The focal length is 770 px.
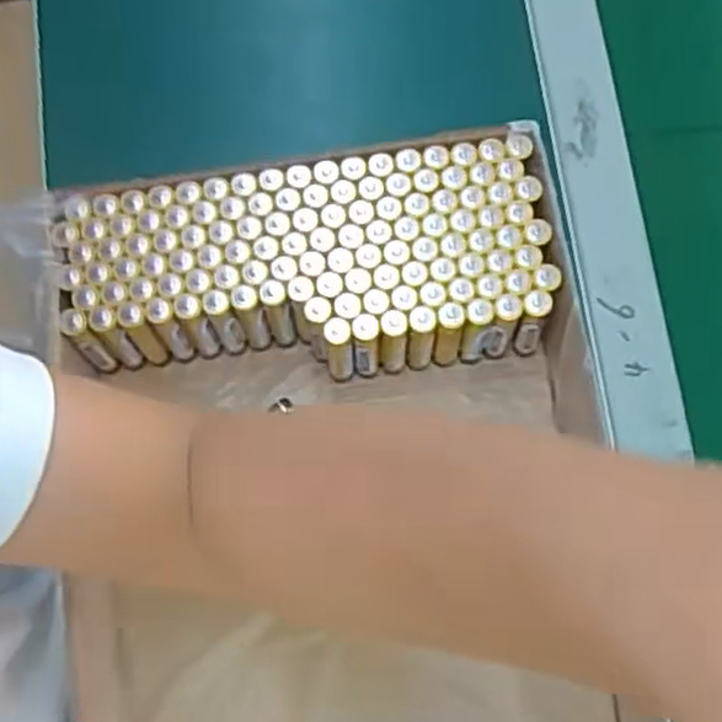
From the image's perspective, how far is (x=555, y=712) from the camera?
0.349 metres

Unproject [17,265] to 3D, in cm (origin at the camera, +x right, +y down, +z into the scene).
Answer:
(-16.9, -3.8, 41.1)

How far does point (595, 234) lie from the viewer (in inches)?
18.84

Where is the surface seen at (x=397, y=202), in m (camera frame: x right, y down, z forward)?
(0.020, -0.070, 0.423)

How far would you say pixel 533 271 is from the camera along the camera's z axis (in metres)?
0.403

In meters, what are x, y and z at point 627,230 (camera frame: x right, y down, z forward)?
(0.154, -0.064, 0.472)

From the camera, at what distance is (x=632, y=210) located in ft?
1.555

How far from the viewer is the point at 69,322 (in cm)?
40.1

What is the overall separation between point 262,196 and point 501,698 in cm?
28.0

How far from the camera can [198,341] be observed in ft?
1.393

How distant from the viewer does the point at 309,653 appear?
1.221 ft

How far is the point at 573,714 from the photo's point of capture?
0.348 metres

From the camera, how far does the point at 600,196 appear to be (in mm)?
484
